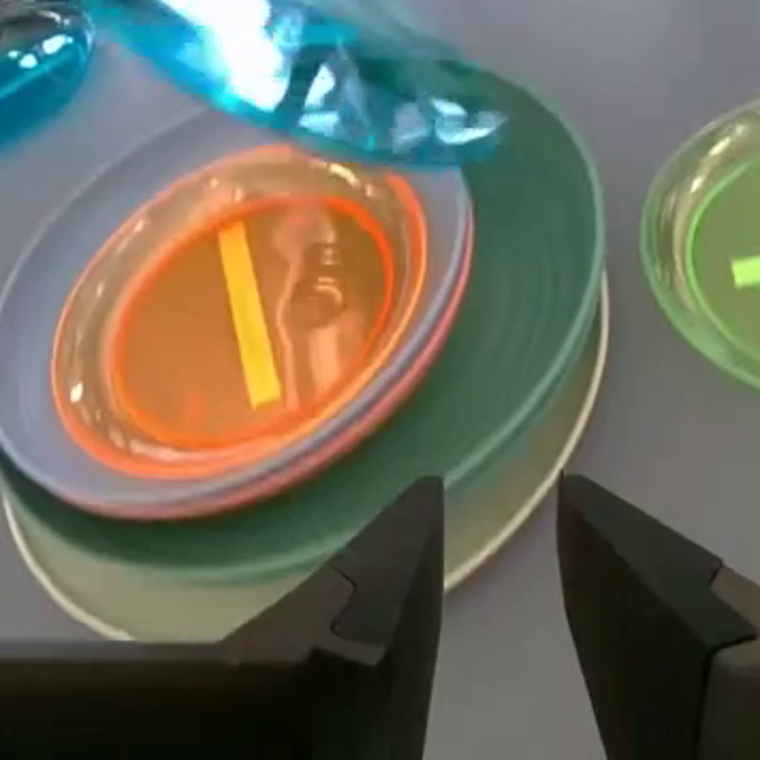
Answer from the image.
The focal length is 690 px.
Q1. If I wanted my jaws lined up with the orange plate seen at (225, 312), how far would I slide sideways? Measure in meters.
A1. Left by 0.097 m.

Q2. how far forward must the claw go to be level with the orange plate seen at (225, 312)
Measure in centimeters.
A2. 18.1 cm.

